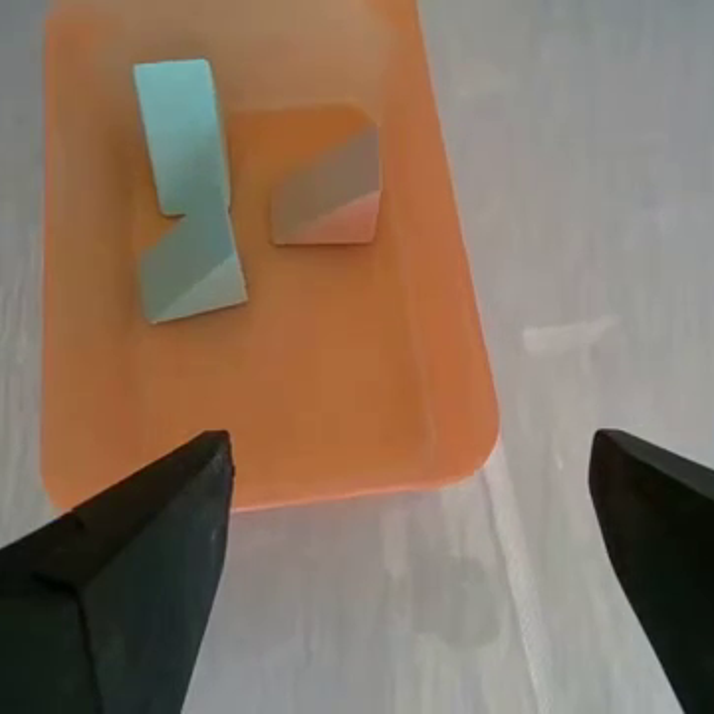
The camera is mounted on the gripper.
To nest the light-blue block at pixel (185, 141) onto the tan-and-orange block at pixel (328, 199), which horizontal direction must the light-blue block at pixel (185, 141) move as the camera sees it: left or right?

Right

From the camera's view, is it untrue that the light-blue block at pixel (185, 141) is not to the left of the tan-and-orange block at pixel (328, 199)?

Yes

